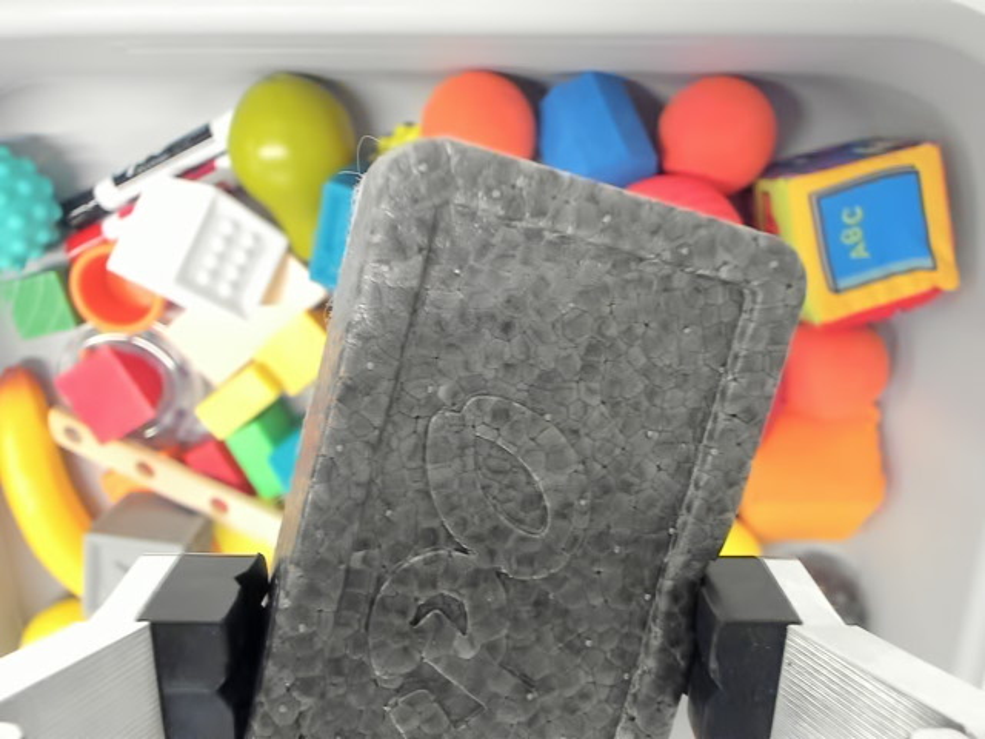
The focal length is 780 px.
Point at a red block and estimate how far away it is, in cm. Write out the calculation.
Position in the image: (111, 388)
Edges: (85, 354), (142, 425)
Apparent span = sqrt((142 - 85)^2 + (425 - 354)^2) = 91 px
True span ≈ 5.2 cm
Distance = focal length * true span / apparent span = 780 * 5.2 / 91 = 44.6 cm
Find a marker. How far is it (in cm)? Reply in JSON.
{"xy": [203, 145], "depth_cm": 43.5}
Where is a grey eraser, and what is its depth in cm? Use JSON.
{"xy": [556, 353], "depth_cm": 9.9}
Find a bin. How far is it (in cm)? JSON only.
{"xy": [103, 77], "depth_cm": 43.5}
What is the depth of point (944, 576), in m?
0.481
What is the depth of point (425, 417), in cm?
9.8
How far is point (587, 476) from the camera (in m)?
0.104
